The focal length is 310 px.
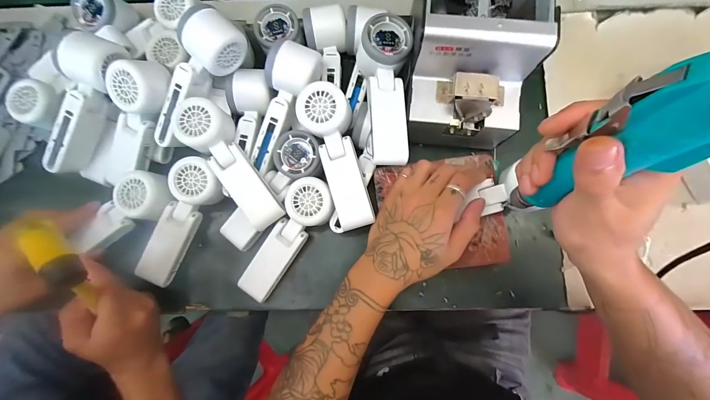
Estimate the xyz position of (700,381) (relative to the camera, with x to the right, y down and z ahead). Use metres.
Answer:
(0.280, 0.147, 0.251)

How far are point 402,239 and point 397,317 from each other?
13.63 inches

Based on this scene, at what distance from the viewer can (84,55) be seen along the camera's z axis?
338mm

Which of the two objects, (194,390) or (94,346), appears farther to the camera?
(194,390)

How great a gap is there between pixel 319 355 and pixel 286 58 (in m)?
0.322

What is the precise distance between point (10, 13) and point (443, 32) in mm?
633

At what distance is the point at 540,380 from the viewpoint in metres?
1.072

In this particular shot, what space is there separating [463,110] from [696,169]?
0.299 metres

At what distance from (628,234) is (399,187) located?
0.192 metres

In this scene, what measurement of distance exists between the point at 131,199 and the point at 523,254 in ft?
1.597

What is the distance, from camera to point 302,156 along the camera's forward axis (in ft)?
1.229

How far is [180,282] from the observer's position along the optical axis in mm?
400

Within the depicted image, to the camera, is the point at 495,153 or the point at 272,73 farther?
the point at 495,153

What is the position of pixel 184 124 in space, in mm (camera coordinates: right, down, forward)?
(-192, -84, 348)

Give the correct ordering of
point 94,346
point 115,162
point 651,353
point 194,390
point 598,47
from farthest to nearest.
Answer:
point 194,390 > point 598,47 > point 115,162 > point 94,346 > point 651,353

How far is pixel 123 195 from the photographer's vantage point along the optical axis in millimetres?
369

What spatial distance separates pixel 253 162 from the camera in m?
0.380

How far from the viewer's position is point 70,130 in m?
0.366

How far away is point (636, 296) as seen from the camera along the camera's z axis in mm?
243

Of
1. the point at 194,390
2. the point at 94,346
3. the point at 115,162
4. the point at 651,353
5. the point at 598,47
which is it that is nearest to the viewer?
the point at 651,353

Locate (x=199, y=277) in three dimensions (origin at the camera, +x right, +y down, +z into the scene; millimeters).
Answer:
(-201, 99, 399)

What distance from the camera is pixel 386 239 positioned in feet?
1.072
